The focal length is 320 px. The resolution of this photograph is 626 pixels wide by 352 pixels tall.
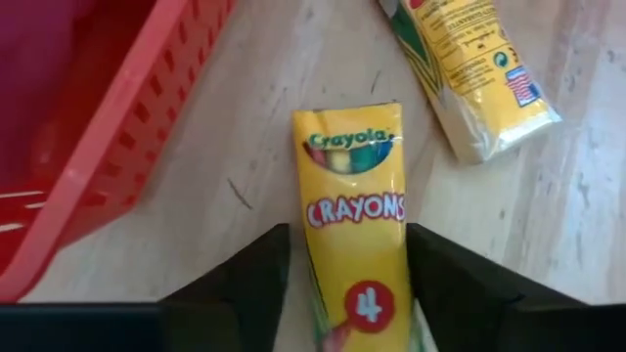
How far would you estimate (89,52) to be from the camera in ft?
0.290

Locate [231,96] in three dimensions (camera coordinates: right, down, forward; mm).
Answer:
(-24, -24, 92)

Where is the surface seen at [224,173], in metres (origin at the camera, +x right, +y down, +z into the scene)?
(-0.026, -0.002, 0.091)

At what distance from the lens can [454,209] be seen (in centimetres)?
10.2

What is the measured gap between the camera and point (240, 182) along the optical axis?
0.092 metres

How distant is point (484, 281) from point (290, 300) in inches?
2.11

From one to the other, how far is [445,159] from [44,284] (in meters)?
0.121

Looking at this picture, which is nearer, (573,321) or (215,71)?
(573,321)

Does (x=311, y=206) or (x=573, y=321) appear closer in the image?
(x=573, y=321)

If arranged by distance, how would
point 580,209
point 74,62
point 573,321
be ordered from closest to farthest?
point 573,321
point 74,62
point 580,209

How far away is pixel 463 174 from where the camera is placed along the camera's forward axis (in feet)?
0.337

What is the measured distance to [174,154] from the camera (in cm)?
8.9

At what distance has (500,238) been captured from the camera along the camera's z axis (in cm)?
10.5

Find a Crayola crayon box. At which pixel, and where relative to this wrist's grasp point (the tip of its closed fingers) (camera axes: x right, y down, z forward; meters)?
(356, 240), offset (0.001, -0.002, -0.022)

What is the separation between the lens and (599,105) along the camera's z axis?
11.1 cm

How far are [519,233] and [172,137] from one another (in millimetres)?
115

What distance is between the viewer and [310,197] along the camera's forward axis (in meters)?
0.089

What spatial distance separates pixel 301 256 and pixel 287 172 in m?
0.026

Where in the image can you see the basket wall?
[117, 147]
